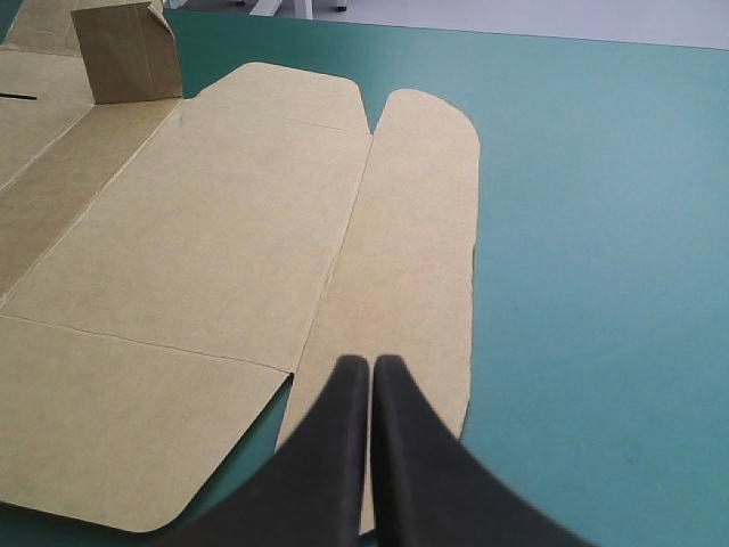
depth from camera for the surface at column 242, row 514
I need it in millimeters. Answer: 64 millimeters from the camera.
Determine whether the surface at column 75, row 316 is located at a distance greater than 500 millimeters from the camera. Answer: no
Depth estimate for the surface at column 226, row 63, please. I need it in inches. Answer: Roughly 25.1 inches.
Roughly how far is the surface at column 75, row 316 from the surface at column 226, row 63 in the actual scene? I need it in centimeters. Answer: Just about 38.2 centimeters.
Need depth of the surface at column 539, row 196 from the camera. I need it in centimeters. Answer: Estimated at 45.4 centimeters.
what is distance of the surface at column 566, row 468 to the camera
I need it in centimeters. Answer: Estimated at 28.3 centimeters.
